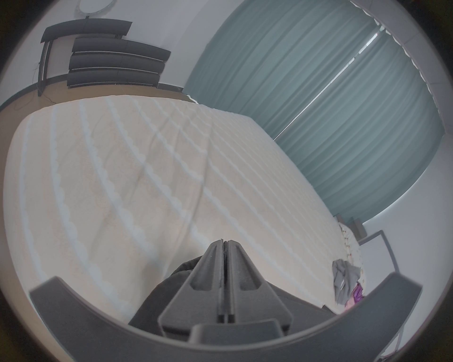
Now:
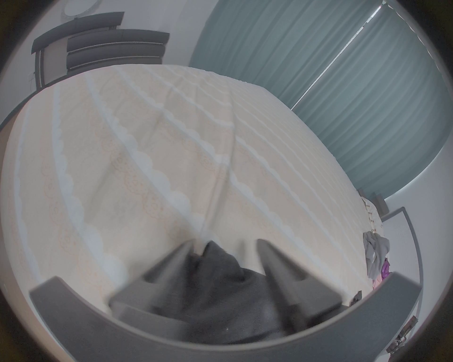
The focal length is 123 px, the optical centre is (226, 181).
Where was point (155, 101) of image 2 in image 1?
[139, 152]
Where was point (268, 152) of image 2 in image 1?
[232, 200]
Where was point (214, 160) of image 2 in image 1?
[180, 215]
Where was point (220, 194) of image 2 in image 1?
[181, 244]
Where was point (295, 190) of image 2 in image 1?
[252, 234]
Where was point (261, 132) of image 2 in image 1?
[231, 178]
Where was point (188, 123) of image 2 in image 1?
[164, 178]
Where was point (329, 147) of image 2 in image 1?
[309, 175]
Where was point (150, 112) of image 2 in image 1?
[133, 166]
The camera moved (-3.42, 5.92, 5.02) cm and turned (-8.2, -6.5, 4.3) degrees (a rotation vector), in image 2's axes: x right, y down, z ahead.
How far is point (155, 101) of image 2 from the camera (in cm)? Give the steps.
In image 1: (139, 152)
Lens distortion: too large to triangulate
Depth ≈ 16.7 cm
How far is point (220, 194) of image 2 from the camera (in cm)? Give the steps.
In image 1: (181, 244)
Lens distortion: too large to triangulate
Depth ≈ 13.2 cm
